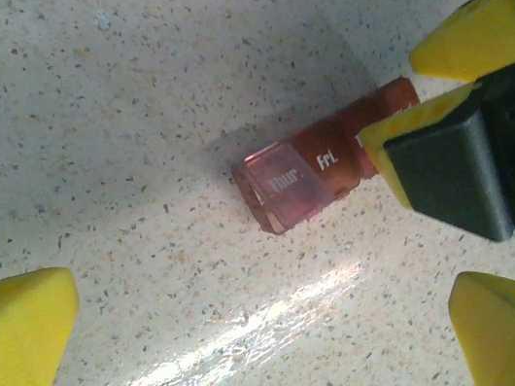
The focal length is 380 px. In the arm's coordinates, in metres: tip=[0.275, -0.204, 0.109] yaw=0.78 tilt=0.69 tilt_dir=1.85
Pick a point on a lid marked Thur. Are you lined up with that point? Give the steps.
Lid marked Thur: at (287, 187)
Where the gripper would land if lowered straight down: (188, 244)
Offset right in the picture ≈ 0.039 m
Offset up in the picture ≈ 0.028 m
Picture right, in the arm's axes = (cos(yaw), sin(yaw)) = (cos(0.78), sin(0.78)) = (0.711, 0.703)
Picture up, in the arm's axes = (-sin(yaw), cos(yaw)) = (-0.703, 0.711)
Move = offset right × picture right + offset up × picture up = 0.039 × (0.711, 0.703) + 0.028 × (-0.703, 0.711) = (0.008, 0.047) m
Target = tip + move = (0.275, -0.204) + (0.008, 0.047) = (0.283, -0.157) m
Length of the move = √(0.008² + 0.047²) = 0.048 m
Lined up (within 0.02 m)? 0.048 ≥ 0.02, so no
